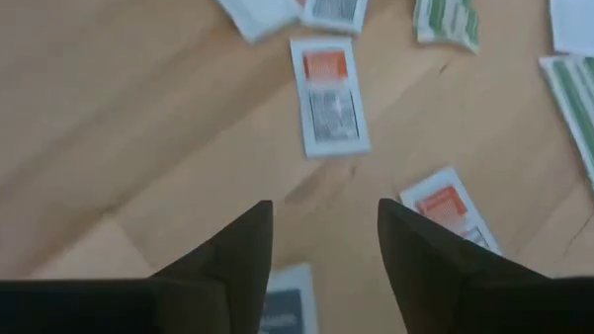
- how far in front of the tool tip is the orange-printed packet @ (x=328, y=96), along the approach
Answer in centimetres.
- 6.2cm
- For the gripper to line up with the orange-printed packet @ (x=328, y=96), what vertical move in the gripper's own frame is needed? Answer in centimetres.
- Up: 2.9cm
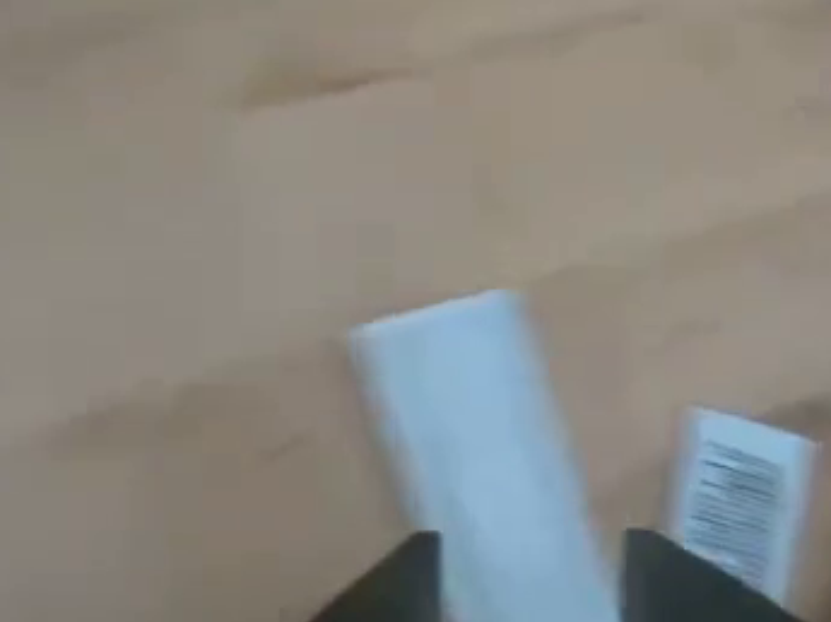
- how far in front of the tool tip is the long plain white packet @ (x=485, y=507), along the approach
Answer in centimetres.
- 4.4cm
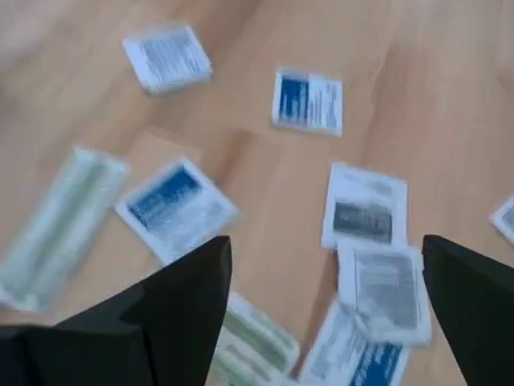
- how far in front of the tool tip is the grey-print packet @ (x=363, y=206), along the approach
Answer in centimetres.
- 11.8cm
